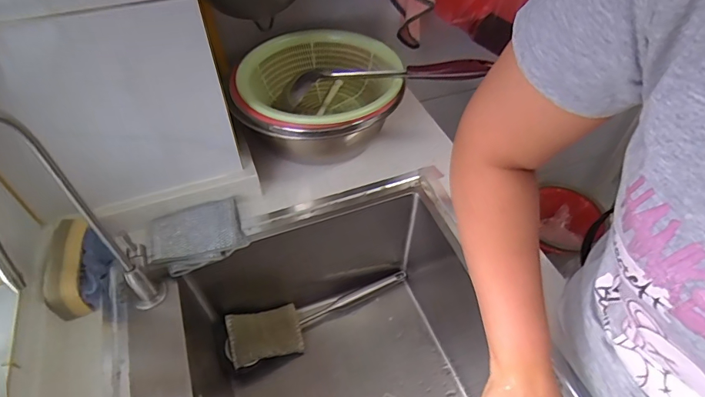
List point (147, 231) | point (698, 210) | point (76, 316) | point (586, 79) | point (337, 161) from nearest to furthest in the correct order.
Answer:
point (698, 210) < point (586, 79) < point (76, 316) < point (147, 231) < point (337, 161)

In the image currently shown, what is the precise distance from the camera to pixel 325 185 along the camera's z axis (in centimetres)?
65.1

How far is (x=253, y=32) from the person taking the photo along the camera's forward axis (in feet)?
2.345

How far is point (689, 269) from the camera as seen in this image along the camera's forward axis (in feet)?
0.705

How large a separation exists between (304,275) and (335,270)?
2.29 inches

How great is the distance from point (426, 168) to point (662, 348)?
44.1cm

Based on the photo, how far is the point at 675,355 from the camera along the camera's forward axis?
9.89 inches

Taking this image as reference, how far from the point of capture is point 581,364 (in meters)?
0.438

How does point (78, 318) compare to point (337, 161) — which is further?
point (337, 161)

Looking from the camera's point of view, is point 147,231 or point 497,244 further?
point 147,231

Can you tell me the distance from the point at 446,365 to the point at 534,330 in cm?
31.0

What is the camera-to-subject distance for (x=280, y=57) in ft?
2.280

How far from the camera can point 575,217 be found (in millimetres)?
1402

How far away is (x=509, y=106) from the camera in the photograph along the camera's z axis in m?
0.344

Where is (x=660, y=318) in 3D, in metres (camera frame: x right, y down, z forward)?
(0.172, 0.067, 0.240)

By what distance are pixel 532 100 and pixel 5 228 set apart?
60.1 centimetres

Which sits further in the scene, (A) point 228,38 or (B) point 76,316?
(A) point 228,38

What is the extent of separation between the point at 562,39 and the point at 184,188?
48.4 centimetres

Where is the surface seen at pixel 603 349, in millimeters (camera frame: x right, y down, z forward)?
(230, 139, 395)

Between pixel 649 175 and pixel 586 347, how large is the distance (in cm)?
26.7

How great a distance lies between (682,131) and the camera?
8.35 inches

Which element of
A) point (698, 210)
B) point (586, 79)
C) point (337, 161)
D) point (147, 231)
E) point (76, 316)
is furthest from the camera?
point (337, 161)

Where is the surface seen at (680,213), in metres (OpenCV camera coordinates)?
(0.165, 0.008, 0.216)
